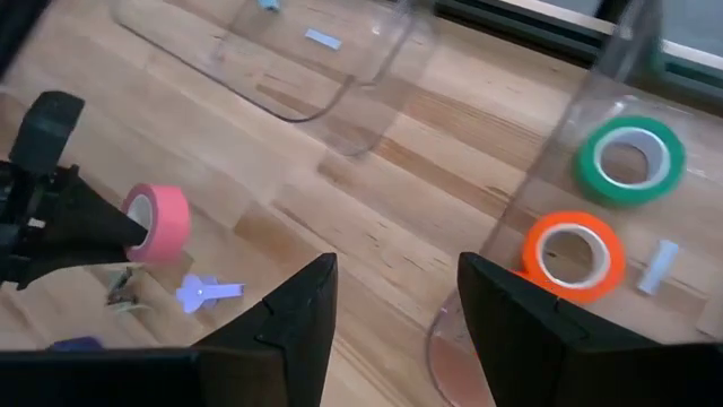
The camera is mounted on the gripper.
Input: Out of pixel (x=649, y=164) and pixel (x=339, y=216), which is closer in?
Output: pixel (x=649, y=164)
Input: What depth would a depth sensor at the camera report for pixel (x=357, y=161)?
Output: about 33.5cm
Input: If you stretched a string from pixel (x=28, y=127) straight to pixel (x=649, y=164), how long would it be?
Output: about 38.8cm
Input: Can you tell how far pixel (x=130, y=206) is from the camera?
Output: about 29.0cm
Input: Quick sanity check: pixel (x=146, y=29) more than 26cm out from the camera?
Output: yes
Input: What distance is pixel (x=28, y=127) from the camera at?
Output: about 20.3cm
